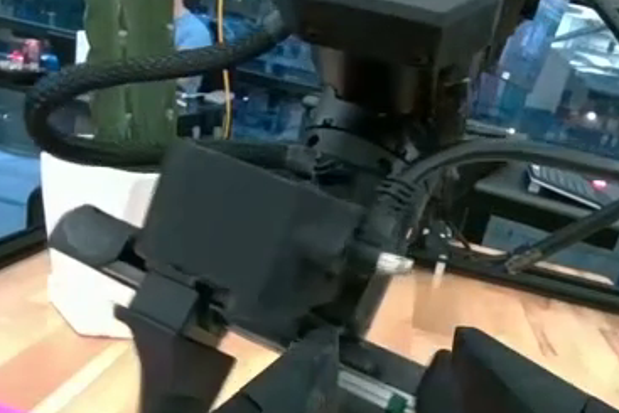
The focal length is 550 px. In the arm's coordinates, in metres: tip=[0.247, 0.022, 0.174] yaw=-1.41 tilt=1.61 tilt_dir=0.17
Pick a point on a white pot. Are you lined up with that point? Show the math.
White pot: at (86, 295)
Going straight down, the gripper lands: below the picture
Gap right in the picture ≈ -0.184 m
Gap up in the picture ≈ 0.293 m
Picture right, in the arm's axes = (cos(yaw), sin(yaw)) = (cos(-1.41), sin(-1.41)) = (0.160, -0.987)
Picture up, in the arm's axes = (-sin(yaw), cos(yaw)) = (0.987, 0.160)
Move = gap right · picture right + gap up · picture up = -0.184 · (0.160, -0.987) + 0.293 · (0.987, 0.160) = (0.260, 0.228) m
Target = tip + move = (0.247, 0.022) + (0.260, 0.228) = (0.507, 0.250) m
Length of the move = √(0.260² + 0.228²) = 0.346 m
Lined up (within 0.02 m)? 0.346 ≥ 0.02, so no
